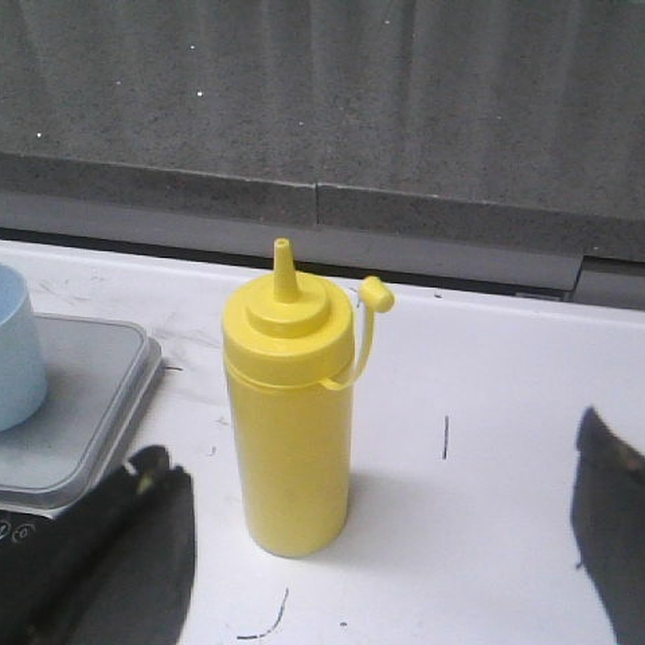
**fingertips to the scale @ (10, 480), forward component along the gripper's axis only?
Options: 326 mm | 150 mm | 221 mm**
221 mm

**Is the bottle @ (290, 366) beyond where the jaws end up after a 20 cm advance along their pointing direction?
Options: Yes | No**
No

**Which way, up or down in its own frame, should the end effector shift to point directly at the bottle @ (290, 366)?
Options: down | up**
down

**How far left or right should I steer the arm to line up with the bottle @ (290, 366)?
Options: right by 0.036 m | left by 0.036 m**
left by 0.036 m

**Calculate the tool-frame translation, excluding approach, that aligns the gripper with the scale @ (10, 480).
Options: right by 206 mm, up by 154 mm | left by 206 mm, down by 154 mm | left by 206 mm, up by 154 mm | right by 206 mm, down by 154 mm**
left by 206 mm, down by 154 mm

